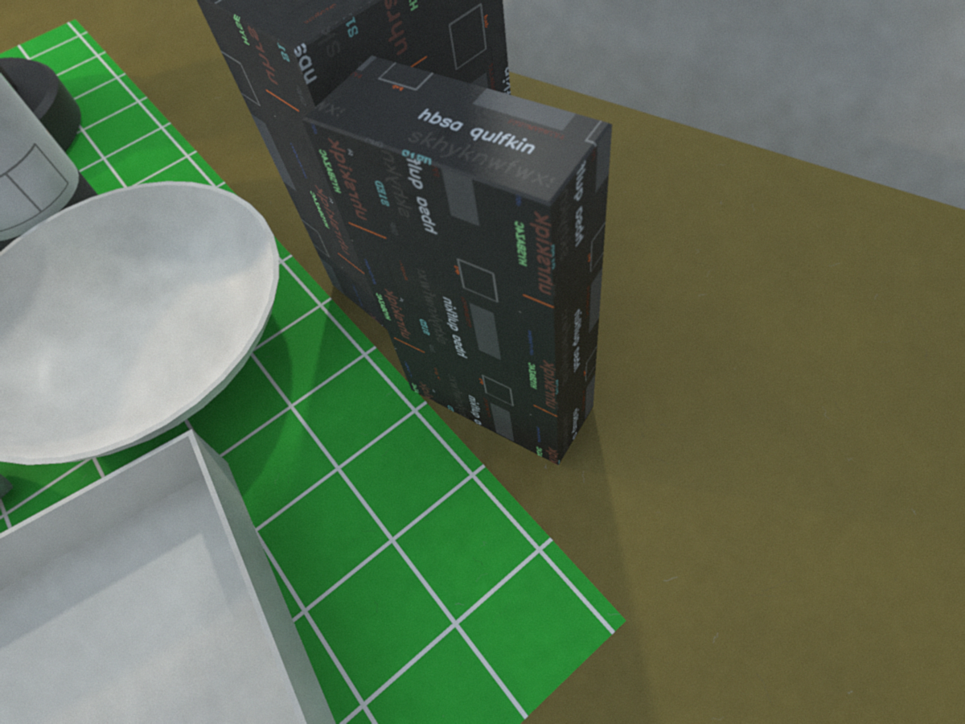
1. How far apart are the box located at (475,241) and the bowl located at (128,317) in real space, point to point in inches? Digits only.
11.0
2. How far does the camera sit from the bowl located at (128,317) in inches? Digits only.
15.1
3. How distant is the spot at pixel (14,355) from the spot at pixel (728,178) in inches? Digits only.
16.8
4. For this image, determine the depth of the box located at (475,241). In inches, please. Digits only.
7.8
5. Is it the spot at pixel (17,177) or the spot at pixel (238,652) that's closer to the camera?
spot at pixel (238,652)
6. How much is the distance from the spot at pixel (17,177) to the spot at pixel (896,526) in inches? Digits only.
18.8
